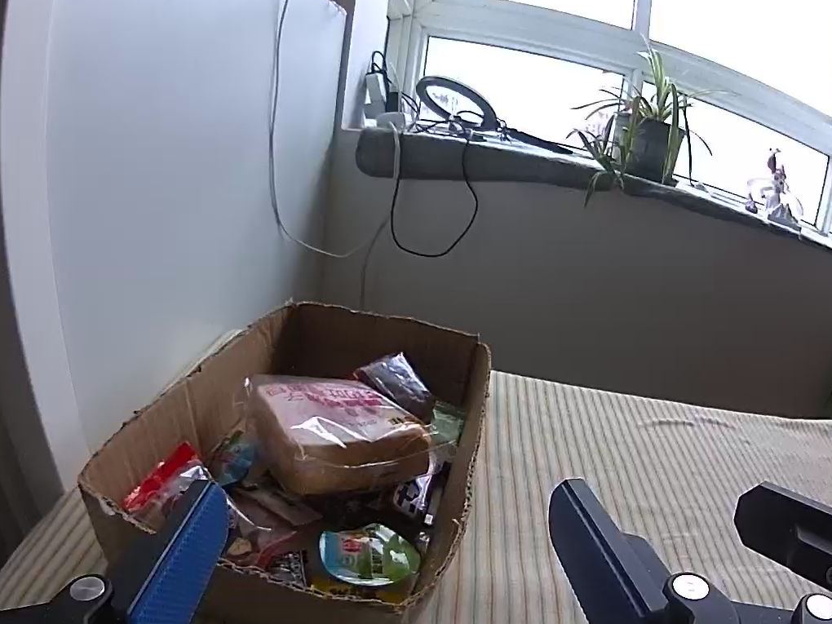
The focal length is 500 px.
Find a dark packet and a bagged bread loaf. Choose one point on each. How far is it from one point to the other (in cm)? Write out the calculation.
Dark packet: pixel (395, 381), depth ≈ 35.7 cm
Bagged bread loaf: pixel (338, 434), depth ≈ 25.9 cm
Offset in the image plane ≈ 3.8 cm
Depth offset = 35.7 - 25.9 = 9.8 cm
Straight-line distance = √(offset in the image plane² + depth offset²) = √(3.8² + 9.8²) = 10.5 cm
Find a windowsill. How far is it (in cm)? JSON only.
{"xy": [562, 169], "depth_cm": 73.2}
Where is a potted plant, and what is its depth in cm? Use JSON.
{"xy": [643, 136], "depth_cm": 69.9}
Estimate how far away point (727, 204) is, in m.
0.71
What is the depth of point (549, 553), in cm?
27.4
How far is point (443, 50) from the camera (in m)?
1.34
